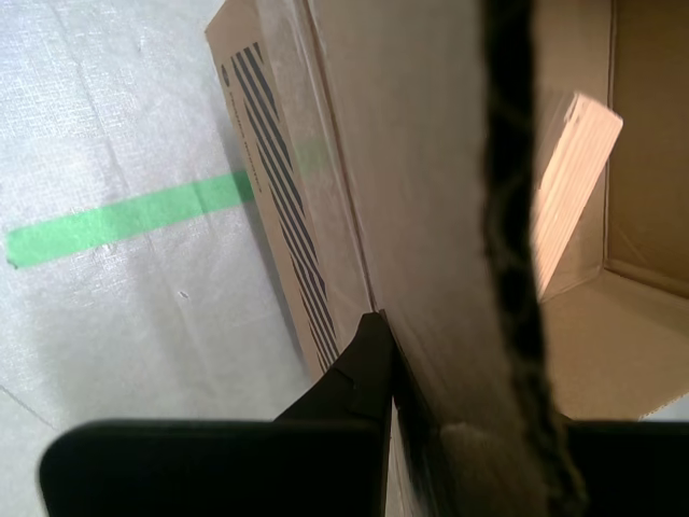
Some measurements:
> Tell me if the point at (209, 273) is nearer to the camera than 10 centimetres. True or false?
False.
> Tell me if the point at (61, 153) is nearer to the camera than 51 centimetres. True or false?
True.
> Tell me if the point at (445, 447) is nearer to the camera than 3 centimetres. True or false?
False.
> Tell me if the point at (106, 431) is nearer to the camera than 6 centimetres. True or false?
True.
> Tell me if the point at (23, 182) is nearer to the camera than 35 centimetres. True or false?
True.
> Tell me if the point at (72, 125) is nearer to the camera than 50 centimetres. True or false?
True.
